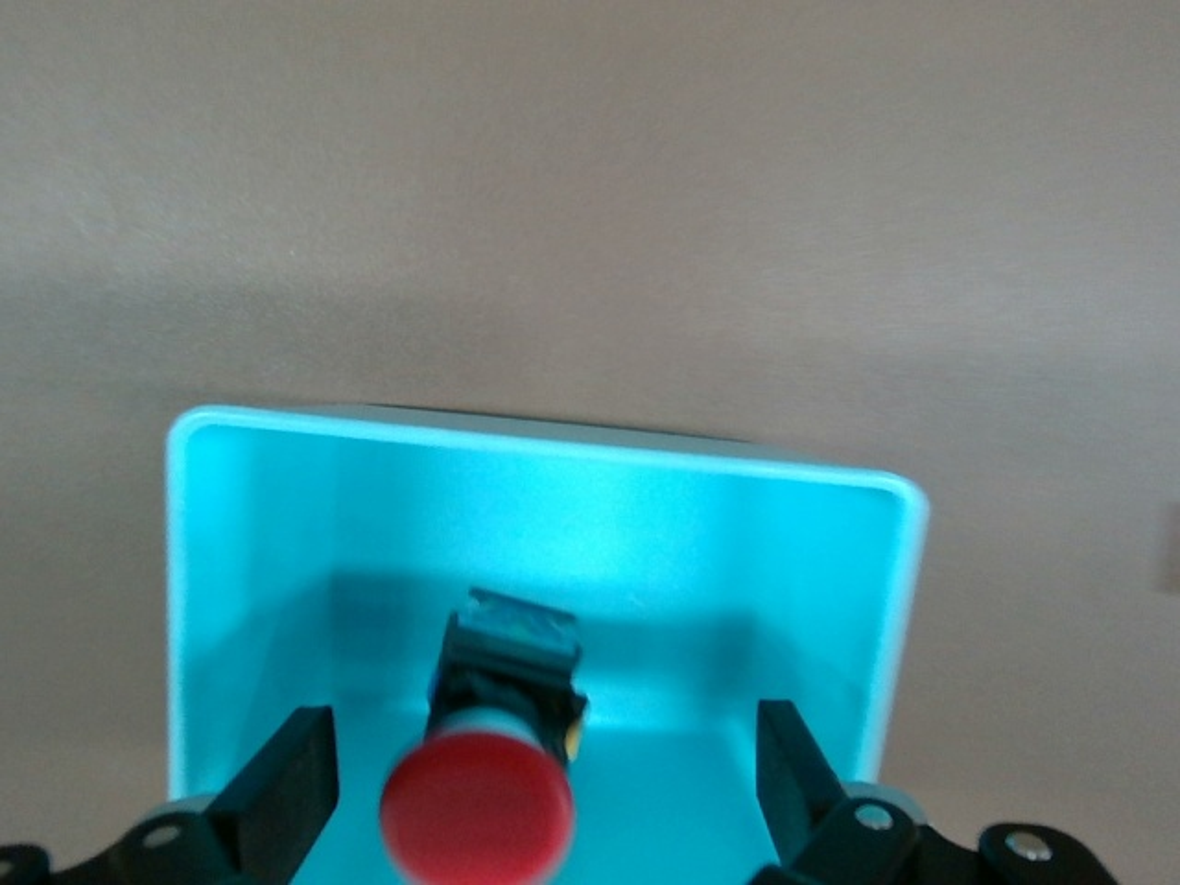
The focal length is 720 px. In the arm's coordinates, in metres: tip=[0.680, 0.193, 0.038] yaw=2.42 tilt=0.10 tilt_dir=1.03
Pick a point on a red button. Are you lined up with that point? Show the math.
Red button: at (476, 808)
Where the gripper would land: (550, 720)
Offset right in the image ≈ -0.013 m
Offset up in the image ≈ -0.002 m
Image right, in the arm's axes = (cos(yaw), sin(yaw)) = (cos(2.42), sin(2.42)) = (-0.751, 0.661)
Image up, in the arm's axes = (-sin(yaw), cos(yaw)) = (-0.661, -0.751)
Move = offset right × image right + offset up × image up = -0.013 × (-0.751, 0.661) + (-0.002) × (-0.661, -0.751) = (0.011, -0.007) m
Goal = tip + move = (0.680, 0.193) + (0.011, -0.007) = (0.691, 0.186) m
Distance to move = √(0.011² + (-0.007)²) = 0.013 m
Lined up (within 0.02 m)? 0.013 < 0.02, so yes
